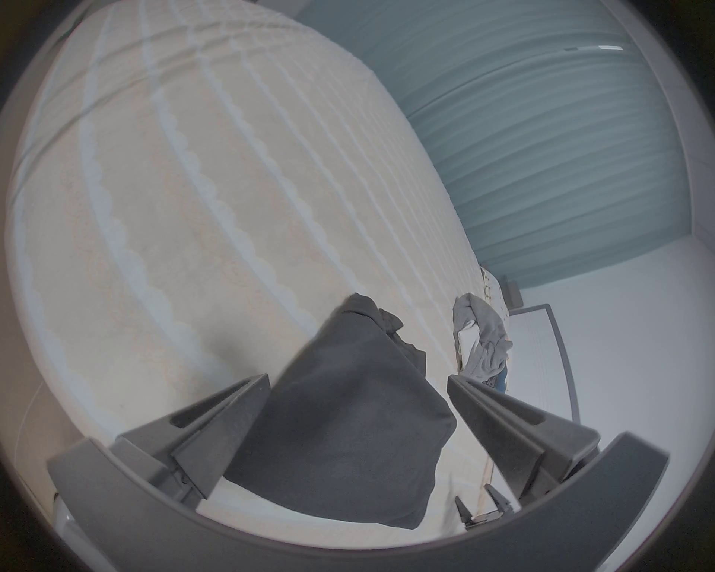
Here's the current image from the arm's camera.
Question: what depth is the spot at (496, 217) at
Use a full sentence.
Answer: The spot at (496, 217) is at a depth of 125 cm.

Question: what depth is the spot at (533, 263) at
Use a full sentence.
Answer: The spot at (533, 263) is at a depth of 127 cm.

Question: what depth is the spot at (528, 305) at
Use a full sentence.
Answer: The spot at (528, 305) is at a depth of 125 cm.

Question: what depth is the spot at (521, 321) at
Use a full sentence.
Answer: The spot at (521, 321) is at a depth of 115 cm.

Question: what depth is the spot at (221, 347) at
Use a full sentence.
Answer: The spot at (221, 347) is at a depth of 11 cm.

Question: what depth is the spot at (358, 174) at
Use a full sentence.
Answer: The spot at (358, 174) is at a depth of 29 cm.

